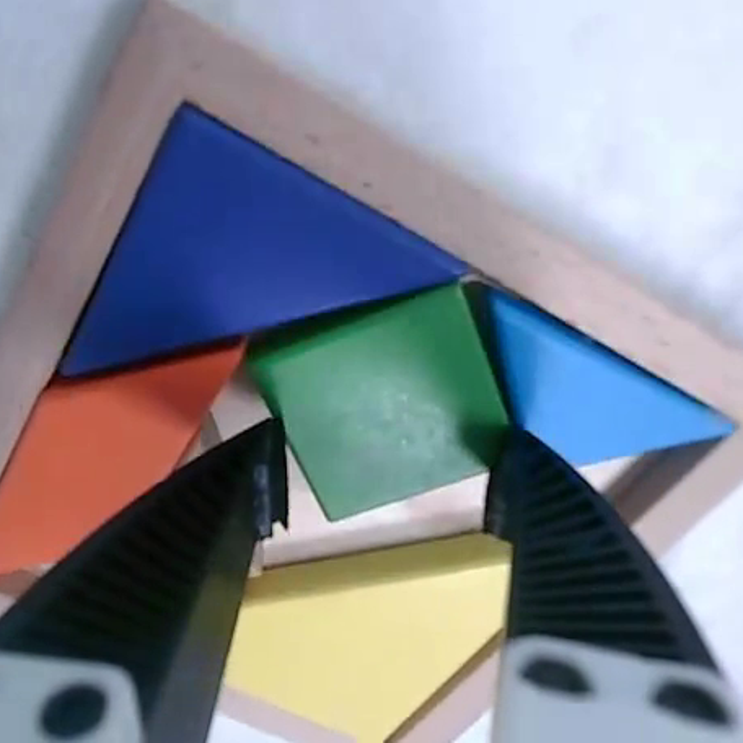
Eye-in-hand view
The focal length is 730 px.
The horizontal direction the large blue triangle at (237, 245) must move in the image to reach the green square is right.
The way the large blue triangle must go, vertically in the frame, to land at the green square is down.
